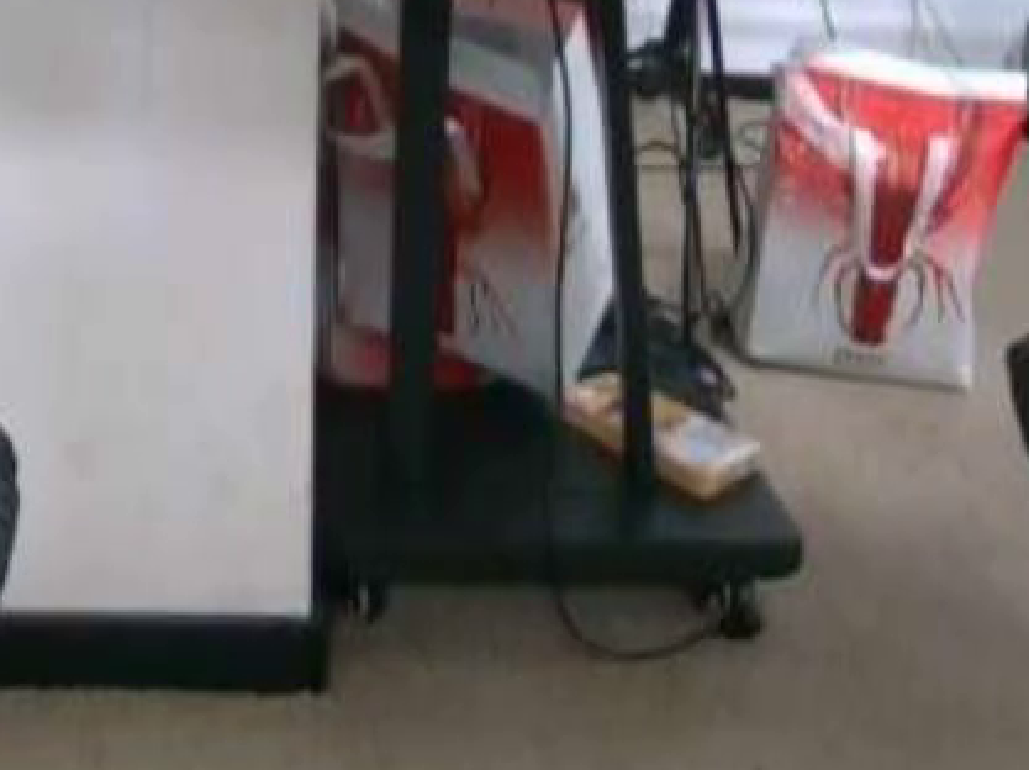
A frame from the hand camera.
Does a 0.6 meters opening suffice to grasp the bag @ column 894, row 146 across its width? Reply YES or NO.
YES
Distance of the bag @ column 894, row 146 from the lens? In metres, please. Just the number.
1.45
